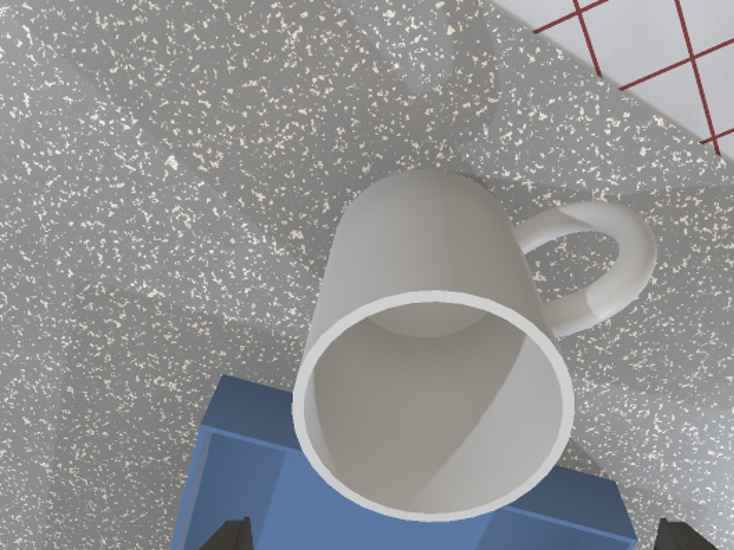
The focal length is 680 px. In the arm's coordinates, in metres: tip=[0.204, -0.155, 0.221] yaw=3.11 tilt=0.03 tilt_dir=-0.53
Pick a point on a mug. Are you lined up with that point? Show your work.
Mug: at (448, 370)
Where the gripper would land: (429, 211)
Gap right in the image ≈ 0.009 m
Gap up in the image ≈ -0.053 m
Image right, in the arm's axes = (cos(yaw), sin(yaw)) = (cos(3.11), sin(3.11)) = (-1.000, 0.032)
Image up, in the arm's axes = (-sin(yaw), cos(yaw)) = (-0.032, -1.000)
Move = gap right × image right + gap up × image up = 0.009 × (-1.000, 0.032) + (-0.053) × (-0.032, -1.000) = (-0.007, 0.053) m
Target = tip + move = (0.204, -0.155) + (-0.007, 0.053) = (0.197, -0.102) m
Length of the move = √((-0.007)² + 0.053²) = 0.053 m
Lined up (within 0.02 m)? 0.053 ≥ 0.02, so no
